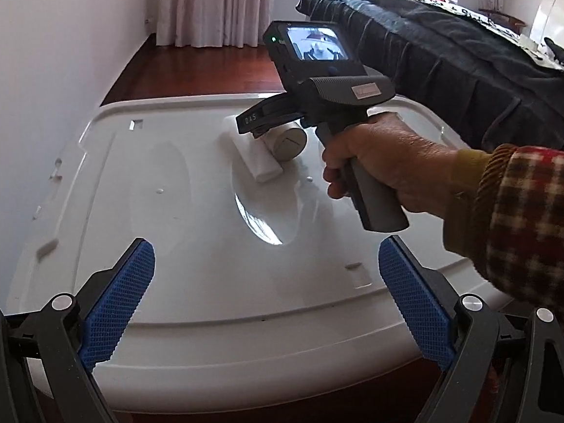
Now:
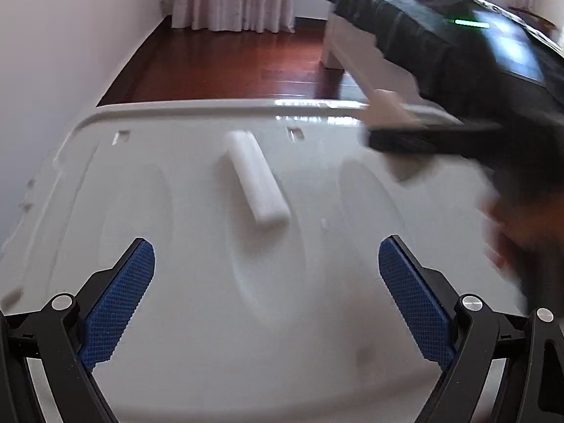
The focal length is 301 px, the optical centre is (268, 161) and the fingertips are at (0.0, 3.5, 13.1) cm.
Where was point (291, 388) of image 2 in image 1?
[293, 295]
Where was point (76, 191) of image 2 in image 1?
[100, 168]
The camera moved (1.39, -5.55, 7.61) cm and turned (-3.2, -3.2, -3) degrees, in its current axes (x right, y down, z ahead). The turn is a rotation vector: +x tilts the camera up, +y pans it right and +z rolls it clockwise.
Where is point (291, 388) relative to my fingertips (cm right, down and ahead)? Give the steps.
Match in image 1: (293, 295)
Lens distortion: too large to triangulate
Depth ~ 16.2 cm
Right of the camera ~ 1.5 cm
Down from the camera ~ 15.5 cm
Offset = (right, down, depth) - fingertips = (1.5, 15.5, 16.2) - (0.0, 3.5, 13.1) = (1.5, 12.0, 3.1) cm
Is that point where the fingertips would close? no
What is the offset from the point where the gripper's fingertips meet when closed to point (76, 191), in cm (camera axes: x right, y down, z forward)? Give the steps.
Match in image 1: (100, 168)
Lens distortion: too large to triangulate
Depth ~ 27.4 cm
Right of the camera ~ -20.6 cm
Down from the camera ~ 3.1 cm
Offset = (right, down, depth) - fingertips = (-20.6, 3.1, 27.4) - (0.0, 3.5, 13.1) = (-20.6, -0.4, 14.3) cm
Is that point where the fingertips would close? no
